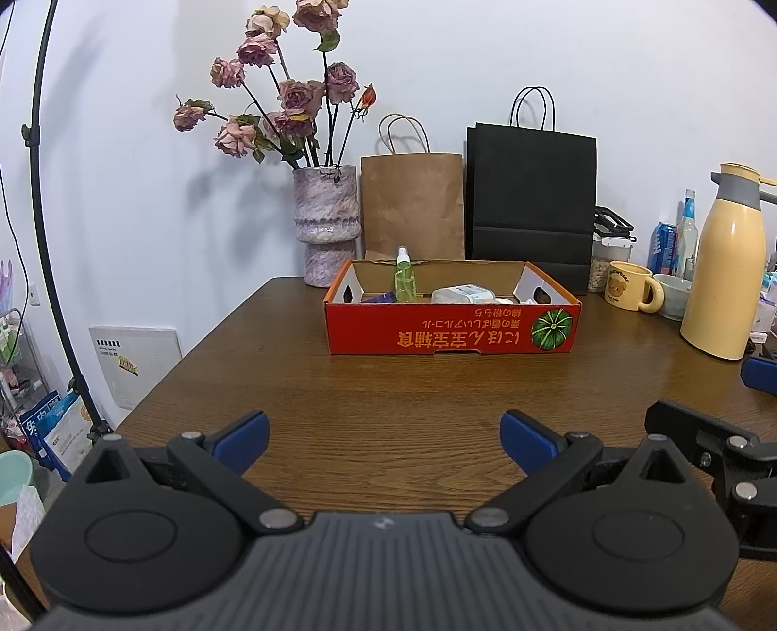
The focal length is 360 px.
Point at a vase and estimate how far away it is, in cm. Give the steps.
Location: (328, 213)
Edges: (296, 229), (360, 224)
Size in the image = √((360 - 296)² + (229 - 224)²) = 64 px
Real size ≈ 12.6 cm
Distance from the camera = focal length × real size / size in the image = 360 × 12.6 / 64 = 70.9 cm
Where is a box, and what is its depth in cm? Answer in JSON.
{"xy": [422, 327], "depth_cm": 43.8}
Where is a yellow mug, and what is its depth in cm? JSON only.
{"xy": [630, 281], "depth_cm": 57.8}
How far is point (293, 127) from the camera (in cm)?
52.7
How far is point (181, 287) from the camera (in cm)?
86.9
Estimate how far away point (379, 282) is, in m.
0.652
